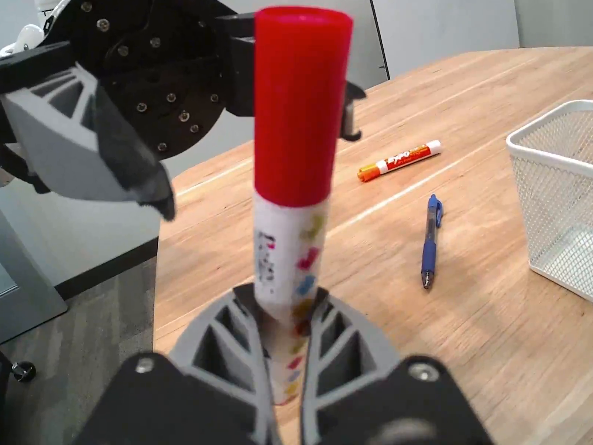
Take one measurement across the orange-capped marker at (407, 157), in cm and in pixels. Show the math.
True span ≈ 12.3 cm
Opposite edges: (357, 177), (441, 145)
Apparent span = √((441 - 357)² + (177 - 145)²) = 90 px
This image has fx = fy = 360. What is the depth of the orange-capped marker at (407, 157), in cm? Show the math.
Depth = focal length × true span / apparent span = 360 × 12.3 / 90 = 49.2 cm
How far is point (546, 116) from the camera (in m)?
0.24
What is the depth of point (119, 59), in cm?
13.8
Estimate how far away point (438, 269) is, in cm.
29.8
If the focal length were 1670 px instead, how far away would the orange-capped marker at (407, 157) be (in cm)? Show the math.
Depth = focal length × true span / apparent span = 1670 × 12.3 / 90 = 228.2 cm
